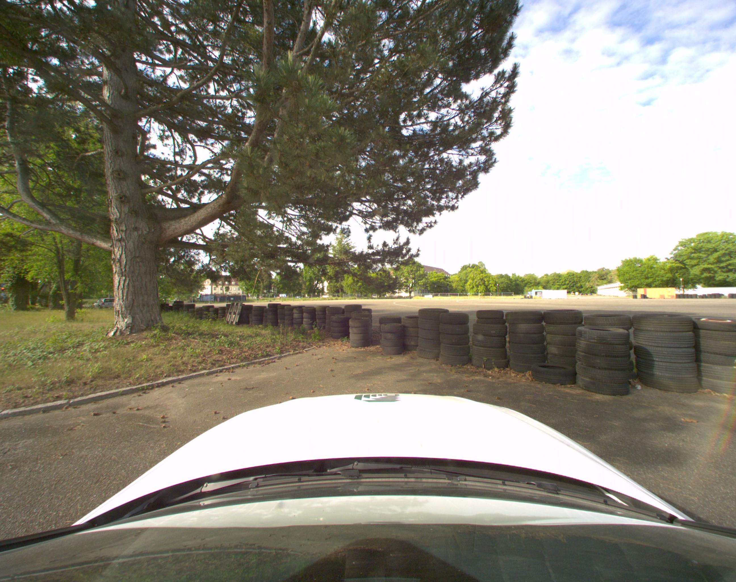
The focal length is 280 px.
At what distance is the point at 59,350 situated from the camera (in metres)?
6.25

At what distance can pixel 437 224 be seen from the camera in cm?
916

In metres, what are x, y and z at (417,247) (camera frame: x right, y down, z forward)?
(1.63, -1.50, 10.08)

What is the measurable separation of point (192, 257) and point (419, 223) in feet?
36.9

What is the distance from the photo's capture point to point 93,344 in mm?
6232

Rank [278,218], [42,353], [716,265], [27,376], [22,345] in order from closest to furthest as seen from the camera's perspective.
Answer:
1. [278,218]
2. [27,376]
3. [42,353]
4. [22,345]
5. [716,265]

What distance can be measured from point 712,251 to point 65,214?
11755cm

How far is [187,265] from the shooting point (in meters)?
13.6

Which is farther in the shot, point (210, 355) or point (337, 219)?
point (210, 355)

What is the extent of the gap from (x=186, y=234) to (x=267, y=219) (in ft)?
16.4

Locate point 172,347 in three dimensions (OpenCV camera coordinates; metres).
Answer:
(-4.56, 1.31, 6.25)

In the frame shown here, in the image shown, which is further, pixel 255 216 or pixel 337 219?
pixel 255 216

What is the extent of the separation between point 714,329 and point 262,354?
8040 millimetres

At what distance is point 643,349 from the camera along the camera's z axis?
4.33 meters

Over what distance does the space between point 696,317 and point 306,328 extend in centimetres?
954

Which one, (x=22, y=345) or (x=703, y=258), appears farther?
(x=703, y=258)

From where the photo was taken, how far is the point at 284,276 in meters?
13.4

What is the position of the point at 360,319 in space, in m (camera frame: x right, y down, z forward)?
(-0.40, 0.92, 8.53)

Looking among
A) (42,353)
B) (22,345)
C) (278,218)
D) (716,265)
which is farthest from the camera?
(716,265)

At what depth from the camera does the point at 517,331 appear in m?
5.32

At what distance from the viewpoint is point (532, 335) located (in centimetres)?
518

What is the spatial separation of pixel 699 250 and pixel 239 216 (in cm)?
11408

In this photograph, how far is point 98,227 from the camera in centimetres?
1233
